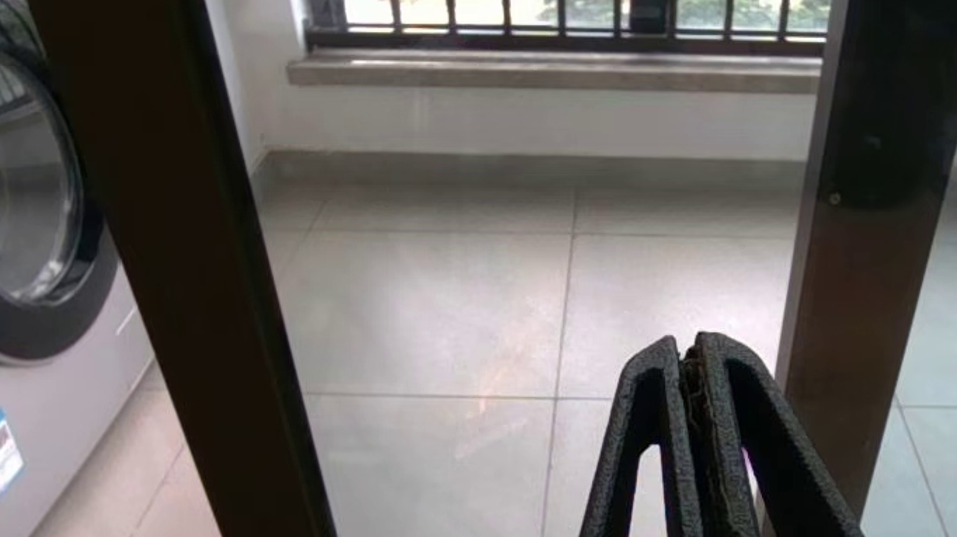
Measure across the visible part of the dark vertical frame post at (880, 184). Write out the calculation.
True span ≈ 9.1 cm
Edges: (807, 167), (942, 200)
Apparent span = √((942 − 807)² + (200 − 167)²) = 139 px
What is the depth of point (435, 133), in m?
0.55
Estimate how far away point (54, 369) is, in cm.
127.8
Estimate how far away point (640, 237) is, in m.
0.59
